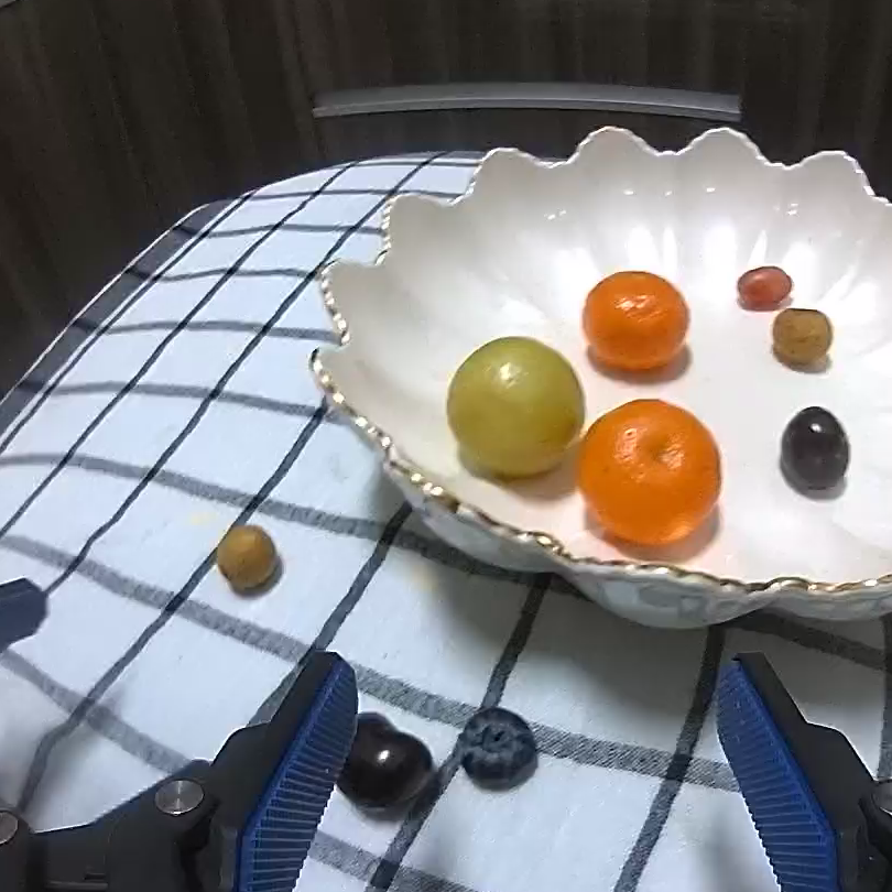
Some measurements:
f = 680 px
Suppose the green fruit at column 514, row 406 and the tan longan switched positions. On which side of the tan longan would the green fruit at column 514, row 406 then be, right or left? left
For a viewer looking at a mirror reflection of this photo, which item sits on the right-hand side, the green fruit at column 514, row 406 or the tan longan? the tan longan
